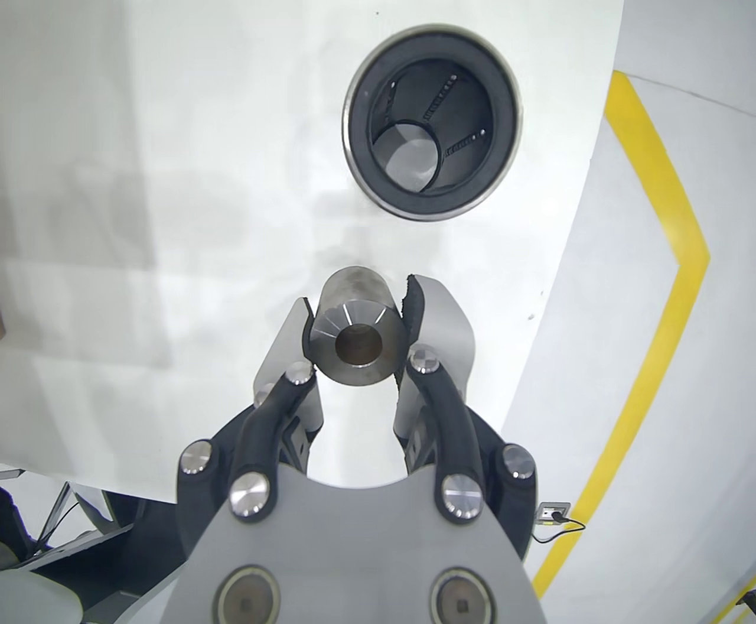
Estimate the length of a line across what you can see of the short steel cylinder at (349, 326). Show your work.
True span: about 3.2 cm
Endpoints: (313, 326), (403, 326)
Apparent span = 403 - 313 = 90 px
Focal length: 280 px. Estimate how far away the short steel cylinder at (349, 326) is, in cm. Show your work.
Depth = focal length * true span / apparent span = 280 * 3.2 / 90 = 10.0 cm
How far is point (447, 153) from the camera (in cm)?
12.3
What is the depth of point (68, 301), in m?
0.173
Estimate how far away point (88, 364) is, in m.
0.189
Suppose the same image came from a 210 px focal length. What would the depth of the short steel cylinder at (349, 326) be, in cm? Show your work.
Depth = focal length * true span / apparent span = 210 * 3.2 / 90 = 7.5 cm
